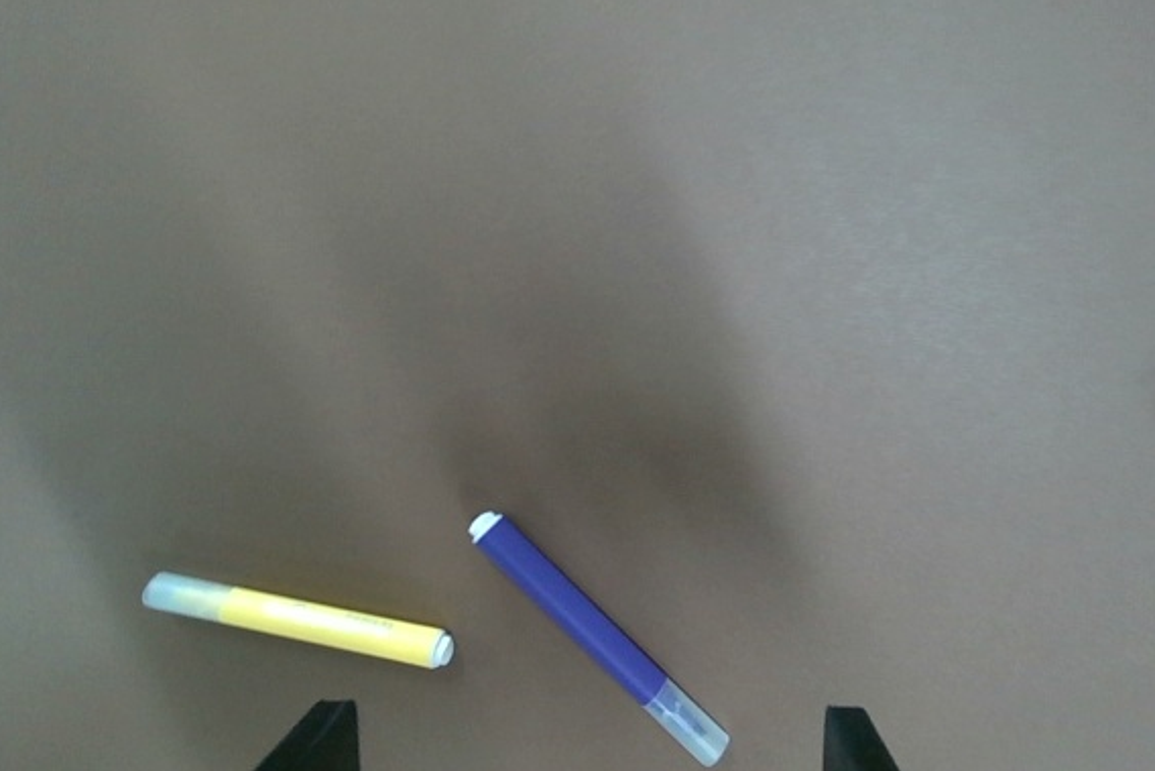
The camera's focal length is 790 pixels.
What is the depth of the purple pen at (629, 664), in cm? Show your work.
True span ≈ 13.6 cm
Endpoints: (478, 518), (721, 754)
Span in the image = √((721 − 478)² + (754 − 518)²) = 339 px
Distance = focal length × true span ÷ span in the image = 790 × 13.6 ÷ 339 = 31.7 cm
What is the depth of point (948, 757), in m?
0.304
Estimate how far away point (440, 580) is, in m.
0.321
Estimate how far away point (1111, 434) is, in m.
0.275
